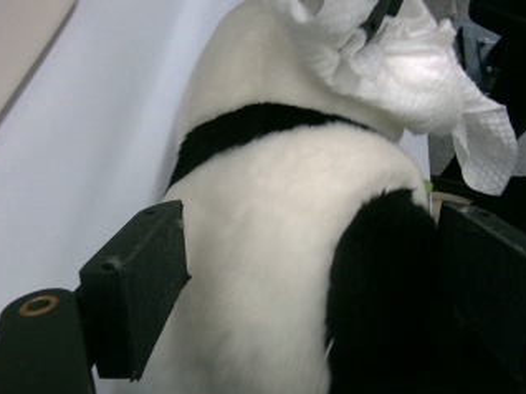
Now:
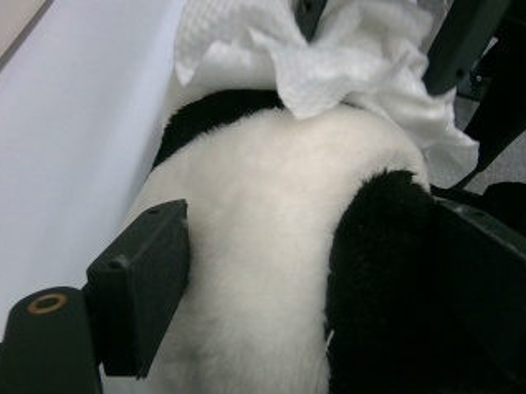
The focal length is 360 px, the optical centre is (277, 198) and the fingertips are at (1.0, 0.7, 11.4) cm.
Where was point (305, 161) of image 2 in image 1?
[310, 183]
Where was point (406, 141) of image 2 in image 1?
[404, 160]
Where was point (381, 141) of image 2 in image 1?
[379, 162]
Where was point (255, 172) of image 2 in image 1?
[264, 193]
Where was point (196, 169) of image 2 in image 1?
[211, 188]
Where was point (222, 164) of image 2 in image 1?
[234, 184]
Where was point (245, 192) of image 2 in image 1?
[254, 211]
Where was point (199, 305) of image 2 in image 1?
[211, 318]
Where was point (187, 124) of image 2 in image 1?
[203, 144]
